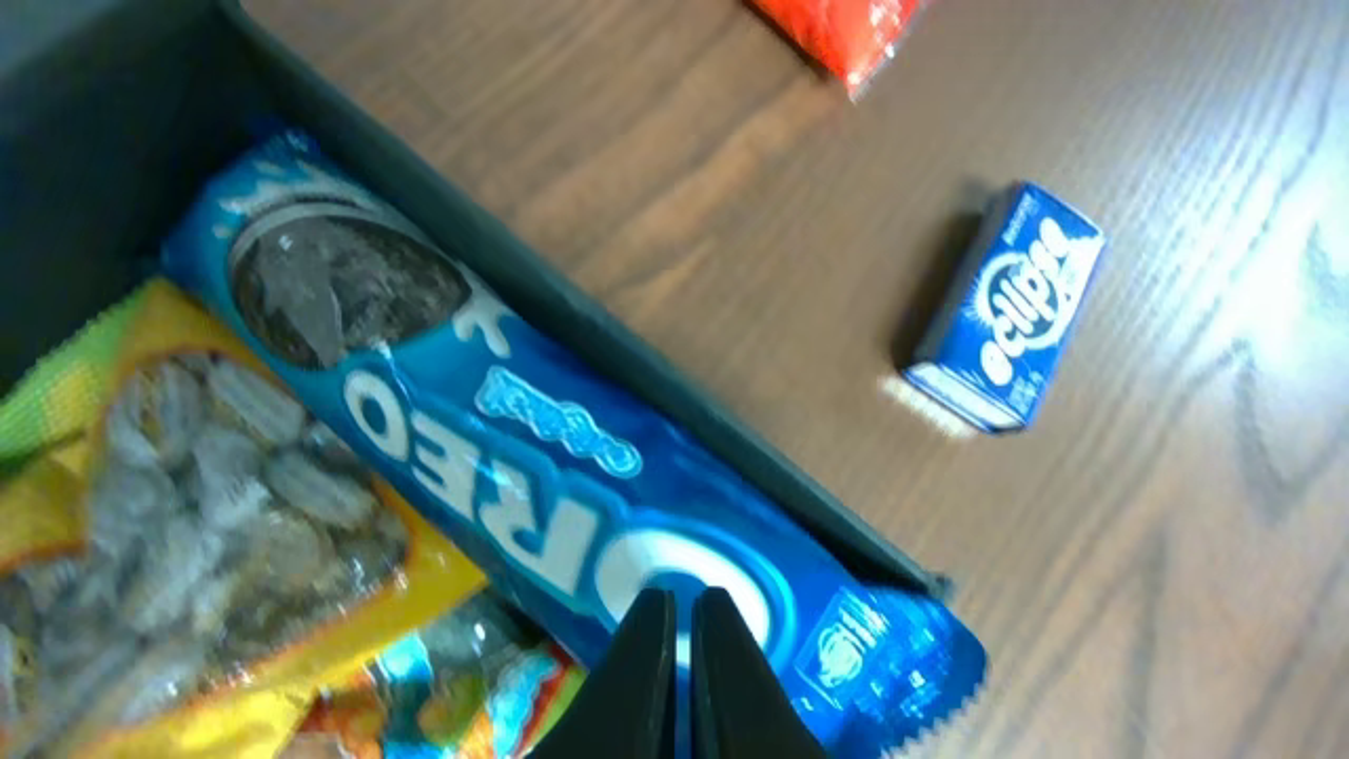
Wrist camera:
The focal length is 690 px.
Suppose the yellow packet seen at (190, 507) gets packed so it sits right over the blue Oreo pack. In the photo, does the yellow packet seen at (190, 507) move left or right?
a: right b: left
a

Starting your eye at the blue Oreo pack in the image and moving it to the yellow packet seen at (190, 507), does your gaze move left or right?
a: left b: right
a

If a pan meant to centre the gum box seen at (1008, 306) went the wrong way, which edge of the view would the gum box seen at (1008, 306) drift toward, left or right?
a: left b: right
b

